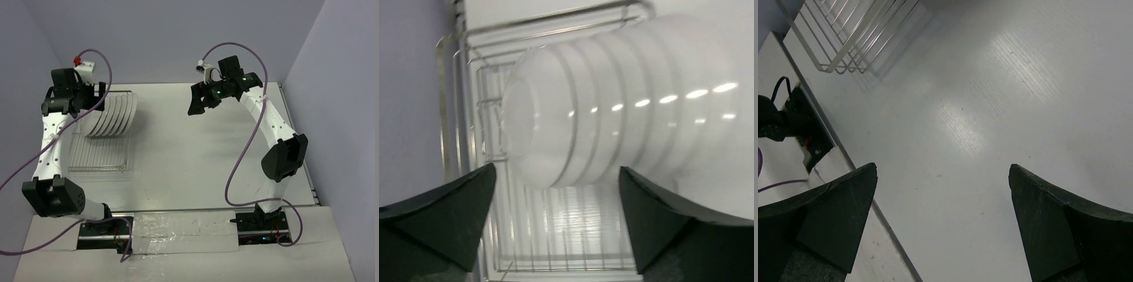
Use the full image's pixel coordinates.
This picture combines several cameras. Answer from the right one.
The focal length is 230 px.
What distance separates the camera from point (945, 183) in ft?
1.393

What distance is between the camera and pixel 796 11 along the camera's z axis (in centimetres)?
58.8

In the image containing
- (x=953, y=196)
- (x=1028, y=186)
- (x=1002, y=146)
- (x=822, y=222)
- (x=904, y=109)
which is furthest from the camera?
(x=904, y=109)

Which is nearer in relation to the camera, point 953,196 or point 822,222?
point 822,222

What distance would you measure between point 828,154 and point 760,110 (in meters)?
0.160

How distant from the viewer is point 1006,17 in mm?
365

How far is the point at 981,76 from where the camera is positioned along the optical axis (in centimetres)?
38.7

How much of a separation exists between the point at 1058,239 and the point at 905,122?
40.5 centimetres

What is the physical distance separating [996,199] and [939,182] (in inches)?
4.28

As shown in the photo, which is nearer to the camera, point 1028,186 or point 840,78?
point 1028,186

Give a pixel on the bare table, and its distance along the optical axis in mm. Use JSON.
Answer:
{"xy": [981, 129], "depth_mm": 390}

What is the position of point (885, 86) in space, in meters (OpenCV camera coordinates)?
(-0.136, -0.112, 0.478)

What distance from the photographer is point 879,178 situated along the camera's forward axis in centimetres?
49.4

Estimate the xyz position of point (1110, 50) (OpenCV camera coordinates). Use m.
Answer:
(0.216, -0.120, 0.307)

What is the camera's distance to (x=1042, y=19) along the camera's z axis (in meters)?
0.342

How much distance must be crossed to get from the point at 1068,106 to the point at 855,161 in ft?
1.459

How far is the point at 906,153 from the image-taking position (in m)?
0.460

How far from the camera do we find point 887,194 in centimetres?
48.7
